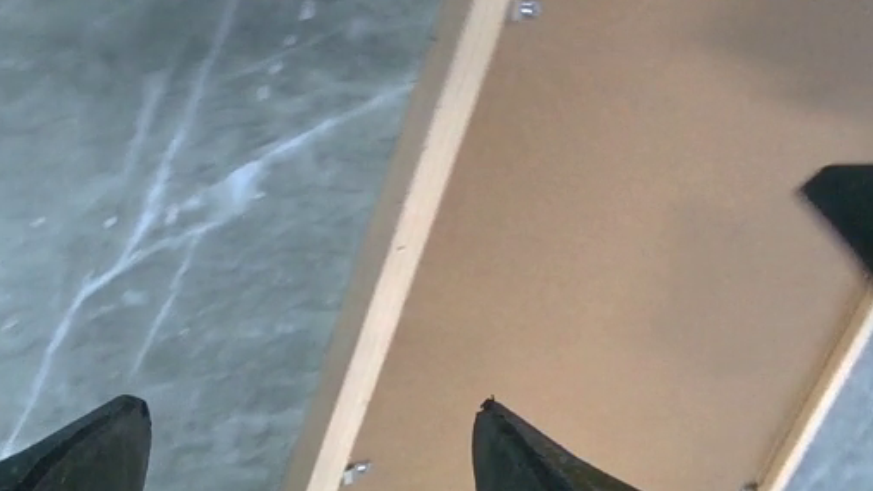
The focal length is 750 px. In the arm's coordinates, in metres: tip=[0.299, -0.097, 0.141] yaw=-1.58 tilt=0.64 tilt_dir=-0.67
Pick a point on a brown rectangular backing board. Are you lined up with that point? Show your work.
Brown rectangular backing board: pixel (751, 47)
Going straight down, the gripper lands at: (163, 239)
Error right in the image ≈ 0.259 m
Error up in the image ≈ 0.063 m
Image right, in the arm's axes = (cos(yaw), sin(yaw)) = (cos(-1.58), sin(-1.58)) = (-0.009, -1.000)
Image up, in the arm's axes = (-sin(yaw), cos(yaw)) = (1.000, -0.009)
Move = error right × image right + error up × image up = 0.259 × (-0.009, -1.000) + 0.063 × (1.000, -0.009) = (0.061, -0.260) m
Goal = tip + move = (0.299, -0.097) + (0.061, -0.260) = (0.360, -0.357) m
Distance to move = √(0.061² + (-0.260)²) = 0.267 m
Lined up (within 0.02 m)? 0.267 ≥ 0.02, so no
